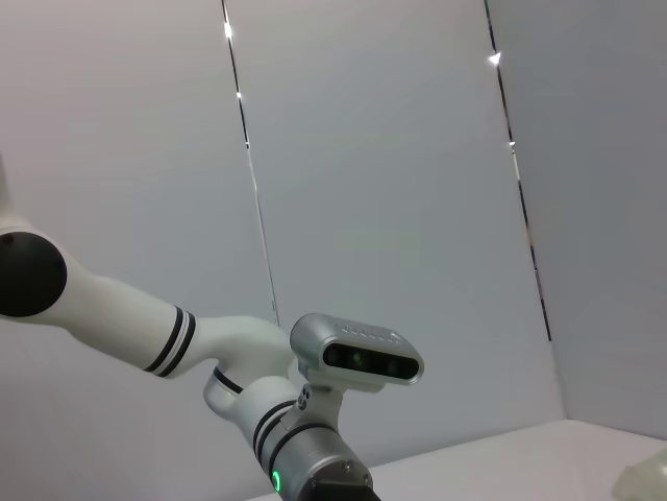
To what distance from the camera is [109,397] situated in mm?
827

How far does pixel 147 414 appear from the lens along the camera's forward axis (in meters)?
0.837

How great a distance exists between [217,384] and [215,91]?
1.660 ft

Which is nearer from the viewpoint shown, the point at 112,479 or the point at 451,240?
the point at 112,479

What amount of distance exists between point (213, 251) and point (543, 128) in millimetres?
502

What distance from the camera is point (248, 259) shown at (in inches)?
34.95

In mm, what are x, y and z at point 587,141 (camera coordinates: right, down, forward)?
(322, -144, 832)

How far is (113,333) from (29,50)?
0.553m

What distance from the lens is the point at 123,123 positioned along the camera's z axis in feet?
2.835

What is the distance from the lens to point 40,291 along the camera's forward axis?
432 millimetres

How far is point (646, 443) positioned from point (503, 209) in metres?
0.378

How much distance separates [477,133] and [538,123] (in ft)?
0.308

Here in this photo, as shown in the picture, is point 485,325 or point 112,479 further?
point 485,325

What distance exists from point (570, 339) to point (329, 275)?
0.366m

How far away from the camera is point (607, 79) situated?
78.2cm

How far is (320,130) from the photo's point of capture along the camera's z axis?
92.6 centimetres

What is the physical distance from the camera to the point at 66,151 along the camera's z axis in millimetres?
844

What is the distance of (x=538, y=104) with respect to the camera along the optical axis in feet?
3.002

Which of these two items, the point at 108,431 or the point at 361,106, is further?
the point at 361,106

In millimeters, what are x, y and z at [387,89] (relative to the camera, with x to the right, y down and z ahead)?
(70, -245, 953)

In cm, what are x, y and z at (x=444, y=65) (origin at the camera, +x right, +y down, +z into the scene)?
(15.9, -28.7, 97.6)
